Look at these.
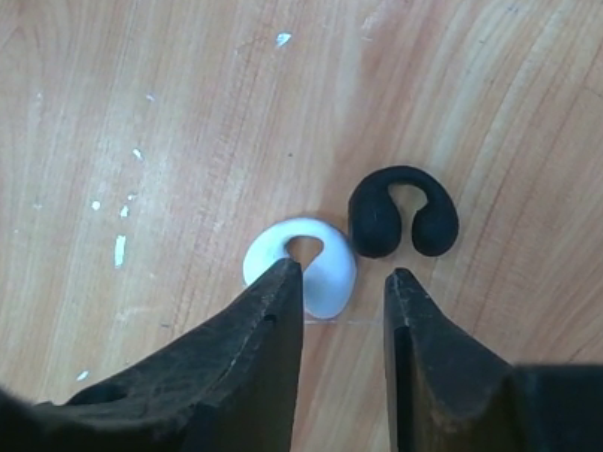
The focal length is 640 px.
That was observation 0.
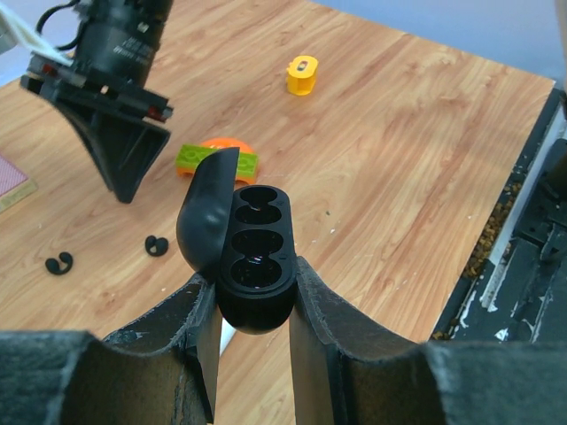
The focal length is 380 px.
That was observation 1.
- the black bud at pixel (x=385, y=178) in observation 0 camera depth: 0.154 m
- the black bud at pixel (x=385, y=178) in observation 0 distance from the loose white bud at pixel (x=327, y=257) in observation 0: 0.026 m
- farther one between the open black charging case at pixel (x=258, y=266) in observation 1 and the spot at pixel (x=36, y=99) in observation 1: the spot at pixel (x=36, y=99) in observation 1
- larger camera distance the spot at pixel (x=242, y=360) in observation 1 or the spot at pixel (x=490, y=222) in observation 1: the spot at pixel (x=490, y=222) in observation 1
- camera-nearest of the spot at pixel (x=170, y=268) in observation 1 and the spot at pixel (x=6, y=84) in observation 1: the spot at pixel (x=170, y=268) in observation 1
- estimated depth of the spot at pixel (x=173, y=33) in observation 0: 0.160 m
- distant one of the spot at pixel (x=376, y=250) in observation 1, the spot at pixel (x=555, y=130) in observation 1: the spot at pixel (x=555, y=130) in observation 1
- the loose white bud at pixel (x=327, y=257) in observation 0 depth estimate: 0.164 m
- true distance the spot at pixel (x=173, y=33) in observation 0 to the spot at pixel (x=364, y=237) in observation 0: 0.069 m
